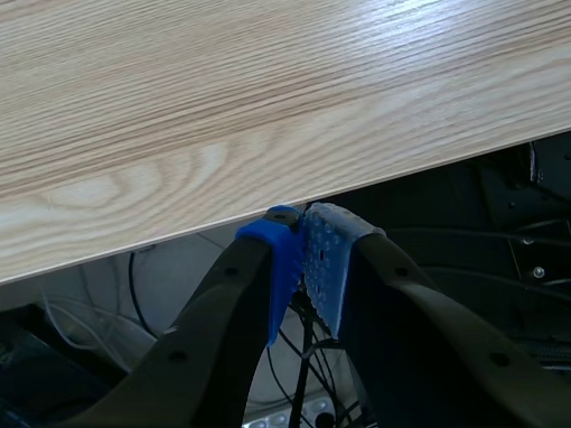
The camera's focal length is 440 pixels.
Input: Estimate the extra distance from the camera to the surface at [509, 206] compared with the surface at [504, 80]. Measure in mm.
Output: 217 millimetres
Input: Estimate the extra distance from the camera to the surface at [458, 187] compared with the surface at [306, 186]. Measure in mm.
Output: 226 millimetres
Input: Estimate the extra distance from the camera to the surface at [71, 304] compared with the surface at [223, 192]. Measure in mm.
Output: 745 millimetres
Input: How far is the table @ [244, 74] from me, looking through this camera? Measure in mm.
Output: 196 millimetres
